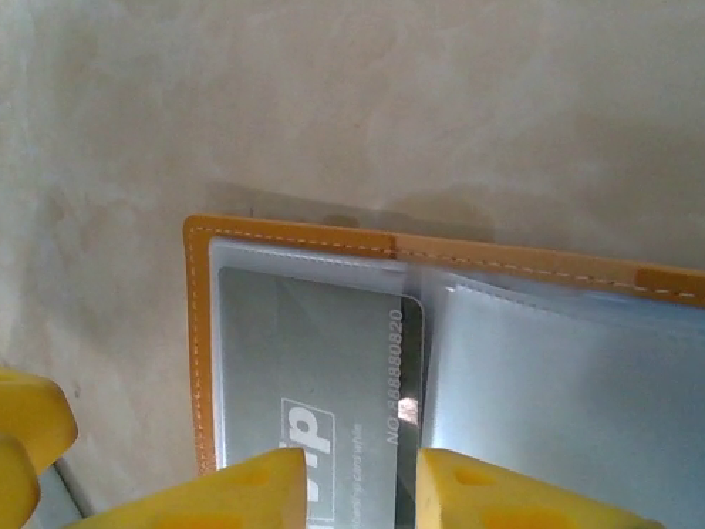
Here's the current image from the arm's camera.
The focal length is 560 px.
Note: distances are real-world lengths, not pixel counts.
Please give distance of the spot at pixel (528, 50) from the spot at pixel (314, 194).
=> Approx. 5.3 cm
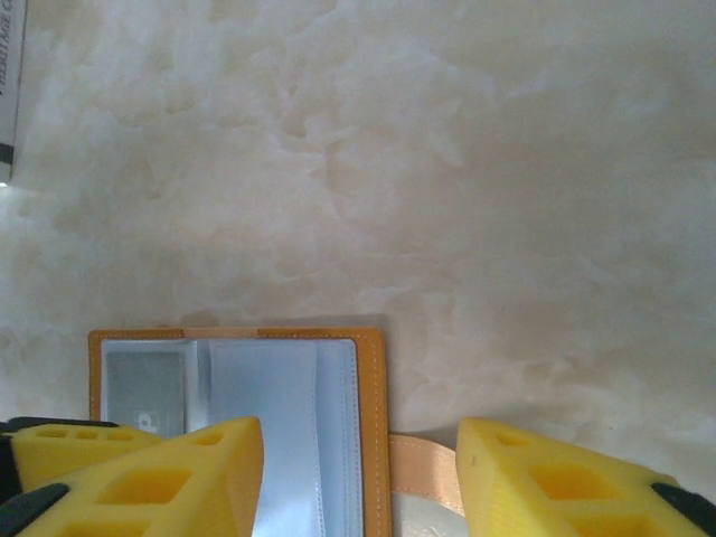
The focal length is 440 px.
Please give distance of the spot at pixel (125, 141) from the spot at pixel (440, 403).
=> Approx. 20.9 cm
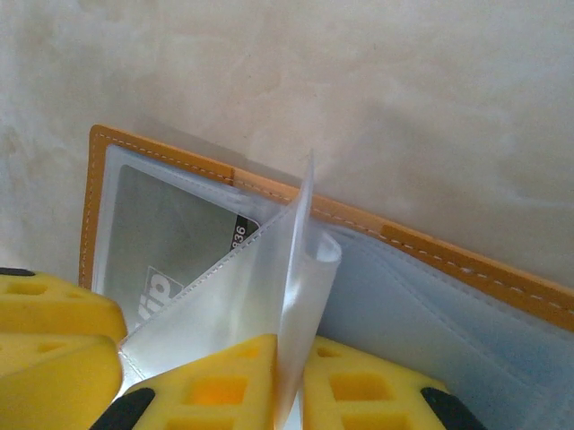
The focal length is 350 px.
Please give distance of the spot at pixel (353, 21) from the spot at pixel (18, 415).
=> Approx. 10.9 cm
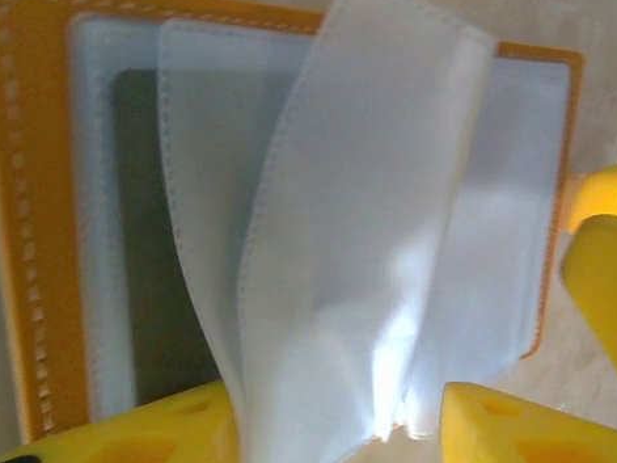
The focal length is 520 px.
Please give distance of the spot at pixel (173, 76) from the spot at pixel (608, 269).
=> Approx. 8.2 cm
